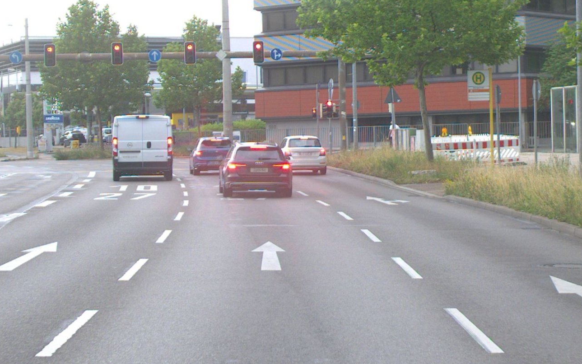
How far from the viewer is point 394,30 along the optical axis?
162ft

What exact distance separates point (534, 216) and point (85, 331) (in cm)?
1816

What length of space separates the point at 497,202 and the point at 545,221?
6261 mm

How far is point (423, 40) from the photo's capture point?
168ft

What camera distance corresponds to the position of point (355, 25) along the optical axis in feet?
167

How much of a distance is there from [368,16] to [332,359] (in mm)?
39263

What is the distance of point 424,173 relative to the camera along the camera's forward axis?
161 ft

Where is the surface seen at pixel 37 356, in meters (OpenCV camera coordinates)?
(-1.85, 1.26, 11.37)

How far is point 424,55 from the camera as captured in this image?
48823mm

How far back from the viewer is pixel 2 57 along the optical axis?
72484mm

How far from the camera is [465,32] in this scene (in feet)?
183

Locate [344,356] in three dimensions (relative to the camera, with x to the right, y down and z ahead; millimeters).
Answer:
(399, 1286, 11490)

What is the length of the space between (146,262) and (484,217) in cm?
1259

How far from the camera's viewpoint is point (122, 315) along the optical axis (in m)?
14.1

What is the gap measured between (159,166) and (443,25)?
1066cm

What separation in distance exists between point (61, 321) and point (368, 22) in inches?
1474

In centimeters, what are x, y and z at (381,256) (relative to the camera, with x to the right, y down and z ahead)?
(123, 100, 2101)

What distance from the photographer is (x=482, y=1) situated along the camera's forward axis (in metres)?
50.6
